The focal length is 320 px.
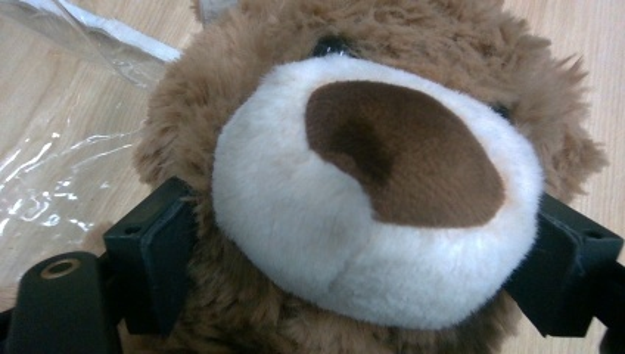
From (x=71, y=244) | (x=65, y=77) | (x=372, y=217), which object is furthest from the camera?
(x=65, y=77)

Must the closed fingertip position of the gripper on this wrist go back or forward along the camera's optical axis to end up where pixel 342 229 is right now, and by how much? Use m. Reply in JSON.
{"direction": "back", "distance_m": 0.062}

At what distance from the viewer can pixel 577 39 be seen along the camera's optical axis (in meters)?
0.188

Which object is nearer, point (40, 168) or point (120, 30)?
point (40, 168)

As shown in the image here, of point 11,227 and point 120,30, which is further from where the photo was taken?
point 120,30

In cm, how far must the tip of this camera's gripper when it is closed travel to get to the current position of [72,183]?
14.4

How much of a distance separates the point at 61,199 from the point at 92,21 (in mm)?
110

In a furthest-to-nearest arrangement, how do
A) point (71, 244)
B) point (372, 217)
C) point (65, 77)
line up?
point (65, 77) → point (71, 244) → point (372, 217)

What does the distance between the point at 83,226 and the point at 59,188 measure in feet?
0.084

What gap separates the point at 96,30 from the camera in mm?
191

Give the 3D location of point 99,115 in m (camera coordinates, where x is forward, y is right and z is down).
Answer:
(0.176, -0.118, -0.034)

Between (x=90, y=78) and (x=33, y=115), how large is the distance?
3.6 centimetres

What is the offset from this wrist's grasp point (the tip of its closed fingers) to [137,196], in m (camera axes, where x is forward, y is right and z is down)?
(0.050, -0.099, 0.003)

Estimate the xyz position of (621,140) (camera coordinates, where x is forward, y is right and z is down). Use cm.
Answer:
(17.1, 16.6, -2.0)

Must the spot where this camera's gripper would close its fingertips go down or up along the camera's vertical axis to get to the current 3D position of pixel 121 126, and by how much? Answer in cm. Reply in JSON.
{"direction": "up", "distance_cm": 3.6}

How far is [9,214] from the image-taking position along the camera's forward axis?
16.1 cm

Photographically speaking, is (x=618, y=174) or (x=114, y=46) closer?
(x=618, y=174)

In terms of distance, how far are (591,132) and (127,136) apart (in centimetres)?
25.1

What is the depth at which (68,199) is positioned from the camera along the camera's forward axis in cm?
16.3

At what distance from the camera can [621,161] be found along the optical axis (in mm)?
168

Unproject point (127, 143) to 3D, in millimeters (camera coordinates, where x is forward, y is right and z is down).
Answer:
(171, -100, -18)

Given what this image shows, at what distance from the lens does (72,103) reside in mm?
178

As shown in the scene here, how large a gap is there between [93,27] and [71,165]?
0.088 m

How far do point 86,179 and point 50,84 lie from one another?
0.064 m

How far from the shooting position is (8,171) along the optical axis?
167 millimetres

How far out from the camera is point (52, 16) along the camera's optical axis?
19.3cm

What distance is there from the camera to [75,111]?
0.177m
